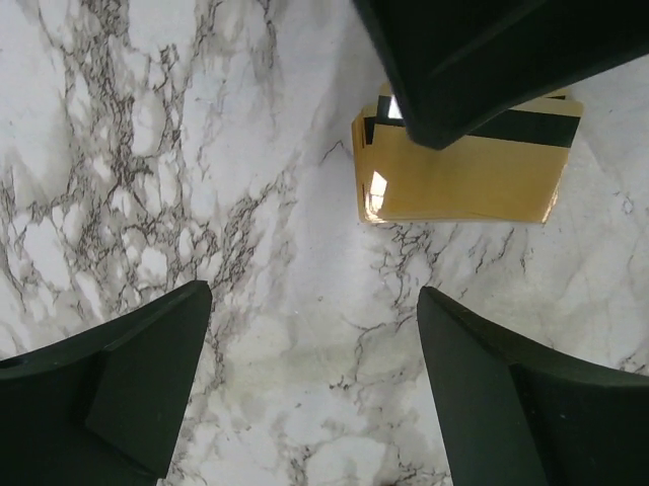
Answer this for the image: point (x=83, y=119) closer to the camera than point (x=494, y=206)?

No.

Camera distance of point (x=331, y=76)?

19.2 centimetres.

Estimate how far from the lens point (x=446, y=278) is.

21.3 centimetres.

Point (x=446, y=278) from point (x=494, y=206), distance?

4.7 centimetres.

